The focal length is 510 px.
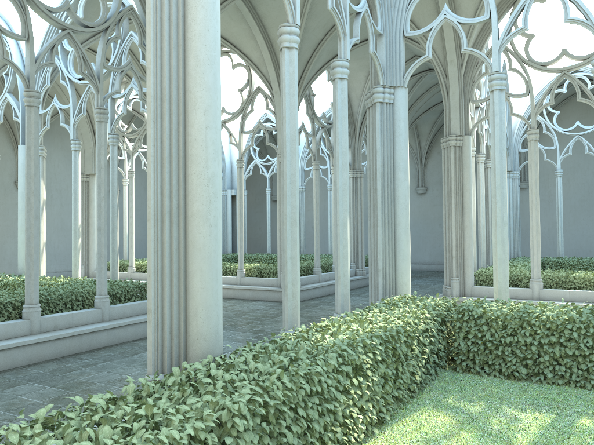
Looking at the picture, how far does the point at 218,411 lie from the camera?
278 cm

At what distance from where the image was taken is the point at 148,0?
3.83 meters

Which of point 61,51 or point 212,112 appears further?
point 61,51

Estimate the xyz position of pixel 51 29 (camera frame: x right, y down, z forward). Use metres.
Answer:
(-5.82, -4.57, 12.19)

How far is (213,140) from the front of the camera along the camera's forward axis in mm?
3901

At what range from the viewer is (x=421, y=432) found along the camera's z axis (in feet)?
14.7

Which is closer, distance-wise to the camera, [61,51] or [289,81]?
[289,81]

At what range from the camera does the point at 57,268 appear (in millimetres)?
22099

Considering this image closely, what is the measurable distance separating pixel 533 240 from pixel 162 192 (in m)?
9.55

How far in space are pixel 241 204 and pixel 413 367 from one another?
32.5 ft

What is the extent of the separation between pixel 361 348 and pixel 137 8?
27.6 feet

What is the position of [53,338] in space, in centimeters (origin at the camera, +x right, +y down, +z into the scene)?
(-362, 173, 765)

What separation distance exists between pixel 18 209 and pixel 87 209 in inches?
239

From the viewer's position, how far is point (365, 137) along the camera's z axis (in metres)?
19.3

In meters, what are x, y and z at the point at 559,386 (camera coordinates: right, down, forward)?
(2.97, 1.85, 5.82)

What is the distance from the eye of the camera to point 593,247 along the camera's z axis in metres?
21.6

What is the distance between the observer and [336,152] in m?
6.60

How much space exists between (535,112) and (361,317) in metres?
7.74

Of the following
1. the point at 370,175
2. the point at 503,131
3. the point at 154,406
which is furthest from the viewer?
the point at 370,175

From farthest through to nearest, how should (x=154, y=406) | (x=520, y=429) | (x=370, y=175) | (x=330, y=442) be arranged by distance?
(x=370, y=175), (x=520, y=429), (x=330, y=442), (x=154, y=406)

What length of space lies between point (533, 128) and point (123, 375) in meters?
9.60

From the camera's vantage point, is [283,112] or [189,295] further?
[283,112]

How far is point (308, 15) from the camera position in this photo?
12.8 metres
